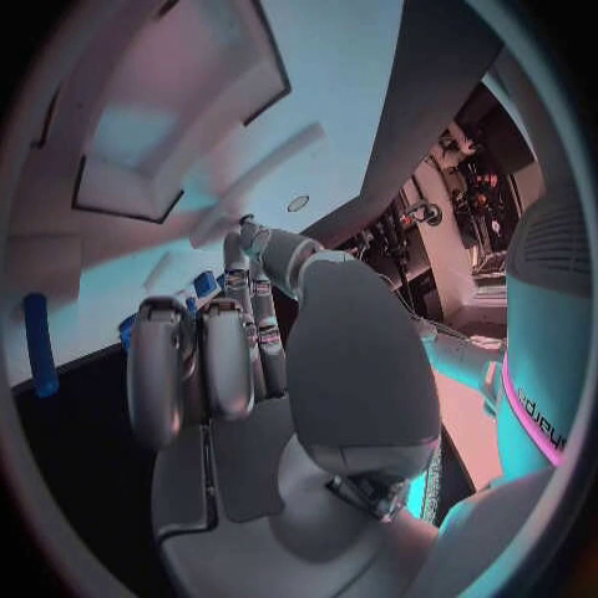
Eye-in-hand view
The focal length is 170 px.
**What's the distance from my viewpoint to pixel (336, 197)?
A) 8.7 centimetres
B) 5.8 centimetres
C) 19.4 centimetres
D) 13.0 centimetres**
C

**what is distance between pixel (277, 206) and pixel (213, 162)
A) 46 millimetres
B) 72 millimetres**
B

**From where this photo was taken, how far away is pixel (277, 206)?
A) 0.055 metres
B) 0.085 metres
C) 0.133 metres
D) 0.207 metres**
C

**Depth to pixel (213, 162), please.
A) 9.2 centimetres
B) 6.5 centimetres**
B

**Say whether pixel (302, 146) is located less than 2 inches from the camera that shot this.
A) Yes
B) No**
B

